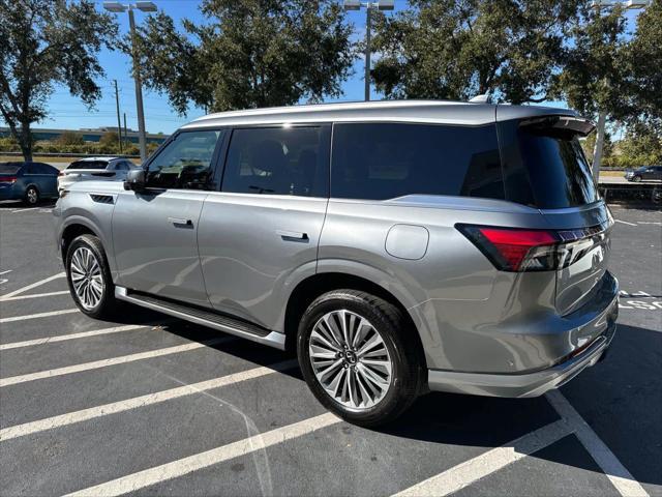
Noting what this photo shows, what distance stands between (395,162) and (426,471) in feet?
5.66

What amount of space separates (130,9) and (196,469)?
16.7 metres

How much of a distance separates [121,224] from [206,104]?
13642 mm

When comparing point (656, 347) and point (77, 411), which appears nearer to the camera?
point (77, 411)

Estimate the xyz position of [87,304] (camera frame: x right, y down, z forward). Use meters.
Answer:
(-2.44, 0.56, 4.73)

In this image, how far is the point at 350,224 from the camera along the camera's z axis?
275 cm

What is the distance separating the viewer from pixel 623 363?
3861 millimetres

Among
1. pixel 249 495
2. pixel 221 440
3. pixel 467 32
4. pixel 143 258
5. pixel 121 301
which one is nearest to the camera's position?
pixel 249 495

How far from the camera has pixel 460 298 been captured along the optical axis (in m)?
2.39

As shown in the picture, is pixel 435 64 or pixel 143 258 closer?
pixel 143 258

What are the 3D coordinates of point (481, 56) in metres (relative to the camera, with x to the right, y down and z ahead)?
(4.34, -5.54, 13.65)

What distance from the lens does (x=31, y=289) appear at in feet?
19.4

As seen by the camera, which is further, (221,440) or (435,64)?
(435,64)

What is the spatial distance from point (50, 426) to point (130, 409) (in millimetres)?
463

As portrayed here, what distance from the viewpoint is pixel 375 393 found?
283 centimetres

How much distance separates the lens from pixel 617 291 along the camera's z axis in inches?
124

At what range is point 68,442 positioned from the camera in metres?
2.78

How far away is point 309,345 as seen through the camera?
10.00 feet

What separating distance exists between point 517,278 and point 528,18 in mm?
13744

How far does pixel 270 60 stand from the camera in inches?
556

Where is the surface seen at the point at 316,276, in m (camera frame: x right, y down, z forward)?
(-0.09, 0.18, 2.96)

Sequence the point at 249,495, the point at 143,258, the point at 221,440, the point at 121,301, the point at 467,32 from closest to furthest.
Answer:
the point at 249,495 → the point at 221,440 → the point at 143,258 → the point at 121,301 → the point at 467,32

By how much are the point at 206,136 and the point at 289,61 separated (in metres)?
11.7
